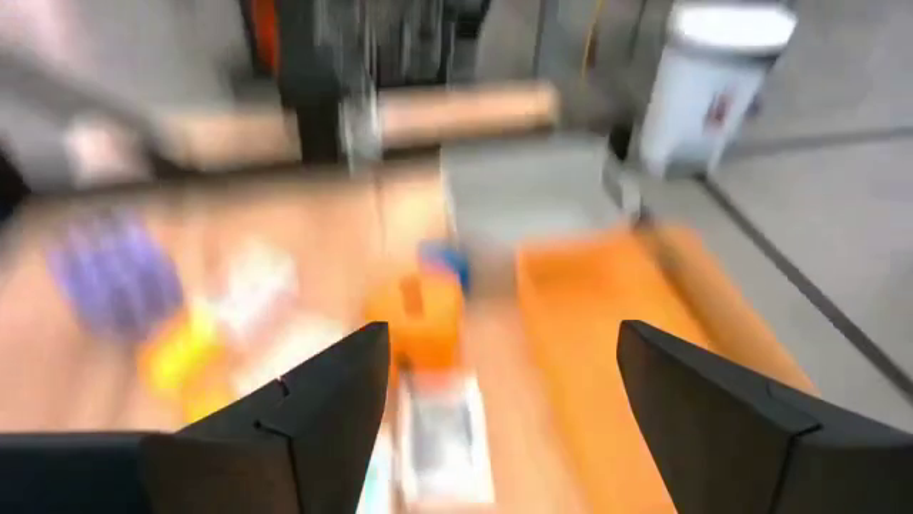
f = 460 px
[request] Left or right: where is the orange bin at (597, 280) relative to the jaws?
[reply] Right
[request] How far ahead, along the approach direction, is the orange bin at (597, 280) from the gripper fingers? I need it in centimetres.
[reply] 37.2 cm
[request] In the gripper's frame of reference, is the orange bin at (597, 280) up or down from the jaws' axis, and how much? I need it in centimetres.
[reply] Down by 14.3 cm
